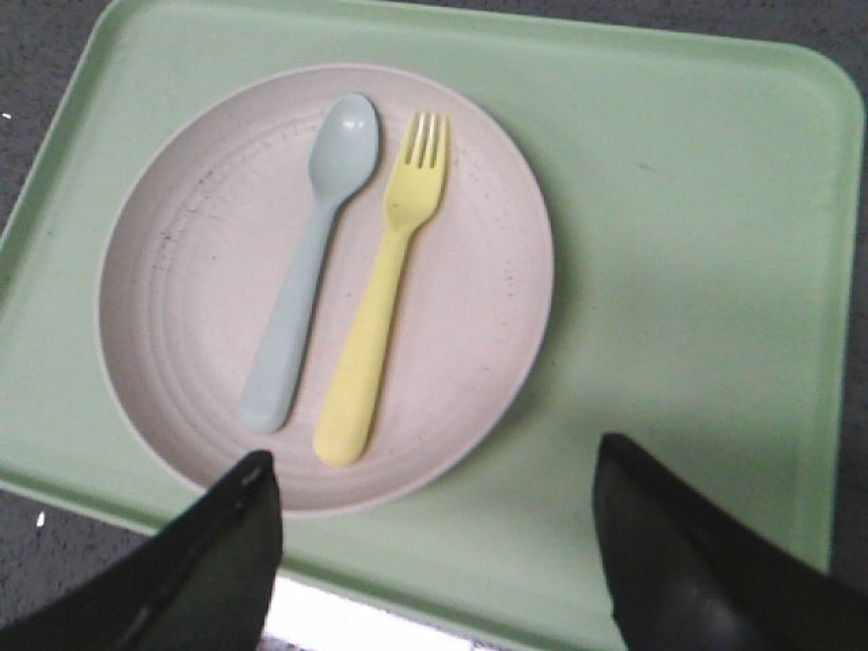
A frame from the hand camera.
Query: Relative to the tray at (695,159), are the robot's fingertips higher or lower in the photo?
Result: Lower
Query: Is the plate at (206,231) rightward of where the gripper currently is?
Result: No
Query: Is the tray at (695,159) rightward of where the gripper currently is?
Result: Yes
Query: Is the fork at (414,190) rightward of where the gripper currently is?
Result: No
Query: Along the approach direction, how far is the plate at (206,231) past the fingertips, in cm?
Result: Approximately 22.2 cm
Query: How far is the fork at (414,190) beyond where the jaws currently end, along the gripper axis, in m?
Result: Approximately 0.212 m
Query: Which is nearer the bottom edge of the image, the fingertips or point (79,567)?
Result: Point (79,567)
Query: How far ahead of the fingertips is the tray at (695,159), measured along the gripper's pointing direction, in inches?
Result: Approximately 8.1 in
